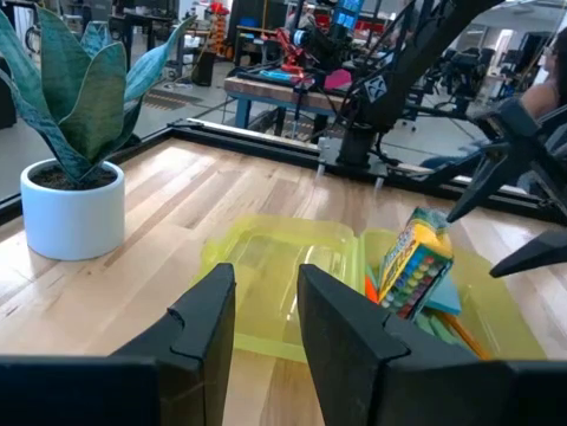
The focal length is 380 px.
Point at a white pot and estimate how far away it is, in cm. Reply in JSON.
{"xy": [73, 219], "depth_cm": 34.7}
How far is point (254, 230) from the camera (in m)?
0.463
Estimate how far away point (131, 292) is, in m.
0.338
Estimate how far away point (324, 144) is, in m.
0.752
